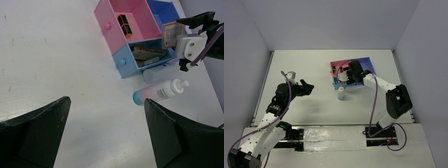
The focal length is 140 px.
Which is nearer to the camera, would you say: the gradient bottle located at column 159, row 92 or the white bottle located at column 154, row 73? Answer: gradient bottle
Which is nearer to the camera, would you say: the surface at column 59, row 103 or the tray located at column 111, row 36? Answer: surface at column 59, row 103
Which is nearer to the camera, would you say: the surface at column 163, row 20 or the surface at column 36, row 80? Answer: surface at column 36, row 80
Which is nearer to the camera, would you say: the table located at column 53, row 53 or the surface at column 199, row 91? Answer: table located at column 53, row 53
